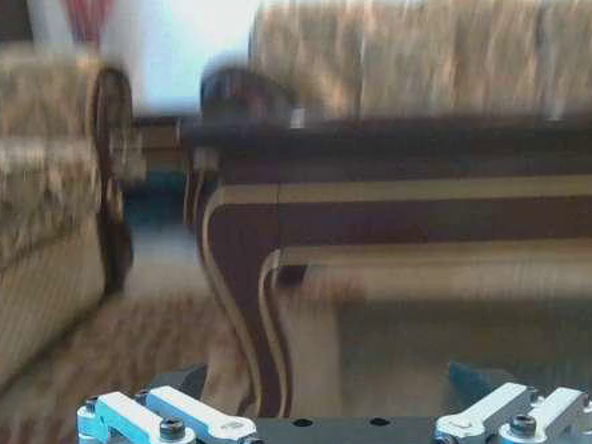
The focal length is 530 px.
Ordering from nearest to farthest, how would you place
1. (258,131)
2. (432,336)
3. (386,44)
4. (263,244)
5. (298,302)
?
(258,131), (263,244), (432,336), (298,302), (386,44)

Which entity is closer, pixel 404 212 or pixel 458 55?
pixel 404 212

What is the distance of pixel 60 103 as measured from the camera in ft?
4.30

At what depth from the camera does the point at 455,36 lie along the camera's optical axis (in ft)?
7.66

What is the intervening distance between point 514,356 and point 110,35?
8.076ft

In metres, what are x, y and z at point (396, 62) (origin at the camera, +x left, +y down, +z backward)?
(-0.420, -0.666, -2.224)

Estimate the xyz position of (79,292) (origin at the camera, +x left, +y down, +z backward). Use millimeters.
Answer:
(522, 171, -1260)

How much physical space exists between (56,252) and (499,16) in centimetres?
210.4

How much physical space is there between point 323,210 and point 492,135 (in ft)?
0.80

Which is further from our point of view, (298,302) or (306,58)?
(306,58)

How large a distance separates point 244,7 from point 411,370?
2.16 m

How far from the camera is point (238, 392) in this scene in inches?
38.85

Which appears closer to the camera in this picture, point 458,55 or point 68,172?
point 68,172

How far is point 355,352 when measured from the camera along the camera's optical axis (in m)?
1.13

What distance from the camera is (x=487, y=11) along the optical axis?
92.80 inches

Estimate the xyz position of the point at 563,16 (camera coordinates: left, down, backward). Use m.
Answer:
(-1.175, -0.901, -2.332)

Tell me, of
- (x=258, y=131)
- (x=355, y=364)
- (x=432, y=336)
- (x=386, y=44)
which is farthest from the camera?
(x=386, y=44)

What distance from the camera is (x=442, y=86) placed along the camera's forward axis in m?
2.26

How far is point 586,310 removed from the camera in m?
1.29

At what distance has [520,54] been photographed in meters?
2.36

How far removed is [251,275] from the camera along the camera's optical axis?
771mm

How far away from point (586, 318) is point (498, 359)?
1.122ft

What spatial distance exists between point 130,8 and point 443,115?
2414 millimetres
